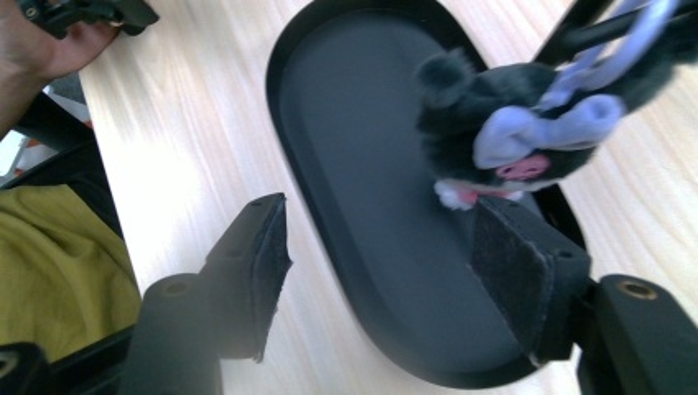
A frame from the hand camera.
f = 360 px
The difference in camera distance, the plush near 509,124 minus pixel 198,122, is -156 millimetres.
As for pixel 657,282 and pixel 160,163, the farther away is pixel 160,163.
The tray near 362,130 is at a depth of 278 millimetres.
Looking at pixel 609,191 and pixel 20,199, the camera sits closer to pixel 609,191.
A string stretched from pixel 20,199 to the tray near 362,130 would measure 373 millimetres.
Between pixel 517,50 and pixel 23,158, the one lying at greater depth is pixel 23,158.
